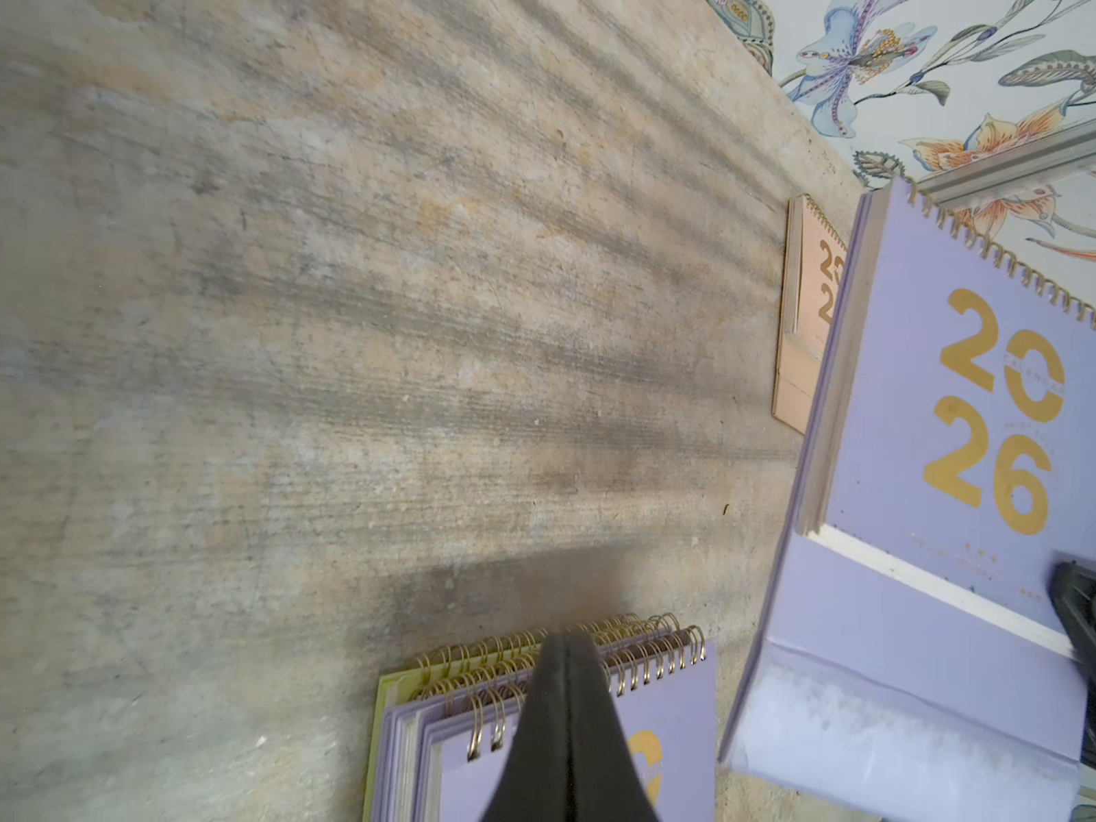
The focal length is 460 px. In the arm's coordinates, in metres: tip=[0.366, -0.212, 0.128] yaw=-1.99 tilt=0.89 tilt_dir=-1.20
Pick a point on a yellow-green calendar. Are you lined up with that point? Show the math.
Yellow-green calendar: at (374, 754)
Spot straight below the gripper: (377, 566)
Error right in the picture ≈ 0.000 m
Error up in the picture ≈ -0.064 m
Picture right, in the arm's axes = (cos(yaw), sin(yaw)) = (cos(-1.99), sin(-1.99)) = (-0.407, -0.913)
Picture up, in the arm's axes = (-sin(yaw), cos(yaw)) = (0.913, -0.407)
Move = error right × picture right + error up × picture up = 0.000 × (-0.407, -0.913) + (-0.064) × (0.913, -0.407) = (-0.058, 0.026) m
Goal = tip + move = (0.366, -0.212) + (-0.058, 0.026) = (0.308, -0.186) m
Distance to move = √((-0.058)² + 0.026²) = 0.064 m
Lined up (within 0.02 m)? 0.064 ≥ 0.02, so no
